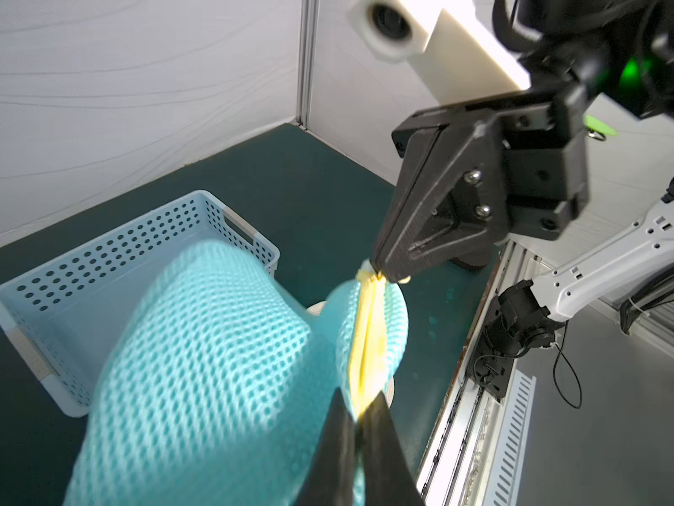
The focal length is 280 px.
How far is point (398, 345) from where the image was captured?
0.120m

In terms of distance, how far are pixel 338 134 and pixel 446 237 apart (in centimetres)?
81.4

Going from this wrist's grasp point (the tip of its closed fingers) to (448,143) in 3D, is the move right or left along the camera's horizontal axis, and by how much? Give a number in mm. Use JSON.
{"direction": "right", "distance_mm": 48}

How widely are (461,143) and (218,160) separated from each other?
0.708 m

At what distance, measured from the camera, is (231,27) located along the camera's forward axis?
615 mm

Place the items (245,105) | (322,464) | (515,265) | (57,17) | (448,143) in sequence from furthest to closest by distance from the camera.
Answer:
(245,105) > (515,265) > (57,17) > (448,143) > (322,464)

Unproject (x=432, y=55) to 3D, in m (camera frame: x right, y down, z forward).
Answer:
(0.046, -0.088, 0.129)

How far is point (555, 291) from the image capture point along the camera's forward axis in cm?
39.5

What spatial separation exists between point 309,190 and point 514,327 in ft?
1.689

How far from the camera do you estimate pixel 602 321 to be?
601mm

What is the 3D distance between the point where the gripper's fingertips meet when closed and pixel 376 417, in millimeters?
19

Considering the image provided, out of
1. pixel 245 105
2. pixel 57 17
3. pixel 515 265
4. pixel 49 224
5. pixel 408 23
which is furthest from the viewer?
pixel 245 105

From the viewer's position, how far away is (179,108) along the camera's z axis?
63.0cm

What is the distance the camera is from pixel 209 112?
0.690 metres

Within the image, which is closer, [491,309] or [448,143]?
[448,143]

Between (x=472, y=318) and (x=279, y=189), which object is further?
(x=279, y=189)

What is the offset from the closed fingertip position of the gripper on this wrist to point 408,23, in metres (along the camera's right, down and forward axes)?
(0.021, -0.133, 0.012)

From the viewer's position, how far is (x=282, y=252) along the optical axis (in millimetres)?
585

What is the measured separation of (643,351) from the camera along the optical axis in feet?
1.873

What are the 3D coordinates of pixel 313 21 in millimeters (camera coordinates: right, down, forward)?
(-60, -574, 741)

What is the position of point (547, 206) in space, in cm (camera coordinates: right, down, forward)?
(10.6, -2.2, 13.4)

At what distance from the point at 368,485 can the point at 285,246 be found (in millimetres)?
550

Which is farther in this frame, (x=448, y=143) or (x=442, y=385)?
(x=442, y=385)

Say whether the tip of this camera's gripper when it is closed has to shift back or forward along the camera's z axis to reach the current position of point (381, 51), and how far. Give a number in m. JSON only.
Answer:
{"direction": "forward", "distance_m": 0.026}

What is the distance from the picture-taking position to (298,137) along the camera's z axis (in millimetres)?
841

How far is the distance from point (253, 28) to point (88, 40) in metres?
0.324

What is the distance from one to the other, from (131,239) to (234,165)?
31.1 cm
